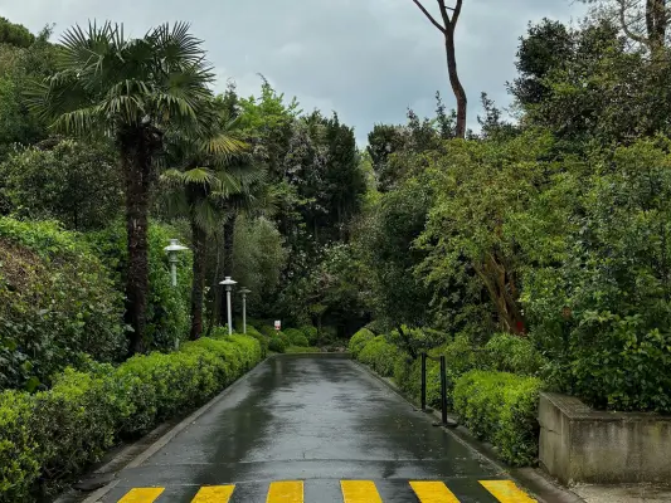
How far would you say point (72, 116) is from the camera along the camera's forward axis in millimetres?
12887

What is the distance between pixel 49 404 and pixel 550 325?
5611mm

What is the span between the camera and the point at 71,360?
31.9ft

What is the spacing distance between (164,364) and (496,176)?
23.7 feet

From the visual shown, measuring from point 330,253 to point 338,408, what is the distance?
35.1 meters

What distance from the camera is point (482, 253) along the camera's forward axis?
12856mm

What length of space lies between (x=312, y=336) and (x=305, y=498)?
4284cm

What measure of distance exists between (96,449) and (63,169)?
10.8 meters

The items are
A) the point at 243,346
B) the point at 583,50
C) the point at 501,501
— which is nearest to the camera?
the point at 501,501

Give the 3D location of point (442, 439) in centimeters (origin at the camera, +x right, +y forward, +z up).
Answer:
(170, 1046, -298)

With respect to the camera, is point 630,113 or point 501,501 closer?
point 501,501

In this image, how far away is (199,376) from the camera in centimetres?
1514

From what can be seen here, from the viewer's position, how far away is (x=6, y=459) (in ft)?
18.3

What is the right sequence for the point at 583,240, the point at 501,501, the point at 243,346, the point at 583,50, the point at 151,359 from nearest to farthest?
1. the point at 501,501
2. the point at 583,240
3. the point at 151,359
4. the point at 583,50
5. the point at 243,346

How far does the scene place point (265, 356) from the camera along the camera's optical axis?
124ft

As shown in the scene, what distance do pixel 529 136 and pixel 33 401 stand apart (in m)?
11.9

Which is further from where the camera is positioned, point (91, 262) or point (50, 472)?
point (91, 262)

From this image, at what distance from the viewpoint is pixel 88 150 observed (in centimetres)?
1750

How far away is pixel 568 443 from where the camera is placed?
22.3 feet

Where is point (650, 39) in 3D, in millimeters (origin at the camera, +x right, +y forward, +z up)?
(6614, 13904, 4458)

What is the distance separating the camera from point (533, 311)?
317 inches

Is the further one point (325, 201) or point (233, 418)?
point (325, 201)

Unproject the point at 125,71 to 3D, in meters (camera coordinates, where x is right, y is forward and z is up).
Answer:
(-4.37, 13.68, 3.76)
